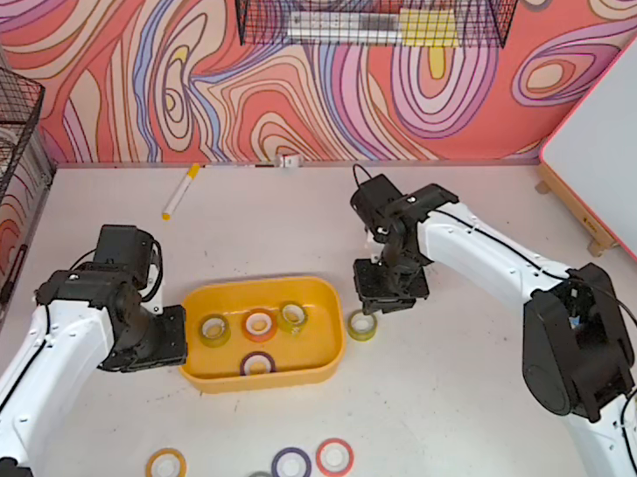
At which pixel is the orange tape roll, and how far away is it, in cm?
(166, 468), 86.8 cm
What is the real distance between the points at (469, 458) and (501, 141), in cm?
61.4
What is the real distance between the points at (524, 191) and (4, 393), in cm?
96.0
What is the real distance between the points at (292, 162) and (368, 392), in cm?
47.1
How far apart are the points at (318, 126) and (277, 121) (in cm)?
7.6
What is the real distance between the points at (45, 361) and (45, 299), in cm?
8.5
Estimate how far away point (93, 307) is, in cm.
57.6
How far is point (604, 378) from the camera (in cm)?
61.1
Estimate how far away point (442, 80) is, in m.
1.132
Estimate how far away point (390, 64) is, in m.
1.105
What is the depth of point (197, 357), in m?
0.970
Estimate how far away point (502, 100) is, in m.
1.168
